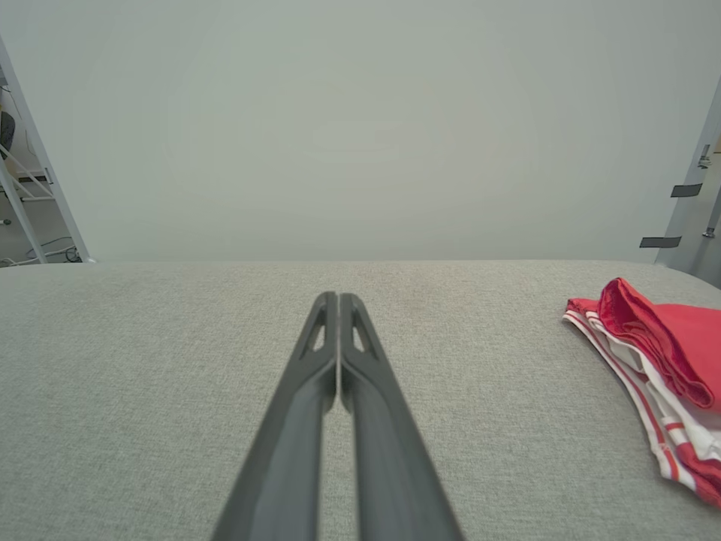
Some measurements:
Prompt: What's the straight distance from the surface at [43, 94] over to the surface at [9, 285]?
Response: 41.7 centimeters

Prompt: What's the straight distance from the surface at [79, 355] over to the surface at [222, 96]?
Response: 48.7 centimeters

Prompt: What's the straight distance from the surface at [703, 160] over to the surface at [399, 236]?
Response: 49.0 centimeters

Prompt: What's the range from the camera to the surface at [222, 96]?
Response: 61.5 centimeters

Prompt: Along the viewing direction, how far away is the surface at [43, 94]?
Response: 63.2 centimeters

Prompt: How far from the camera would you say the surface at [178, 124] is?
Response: 64.3 centimeters

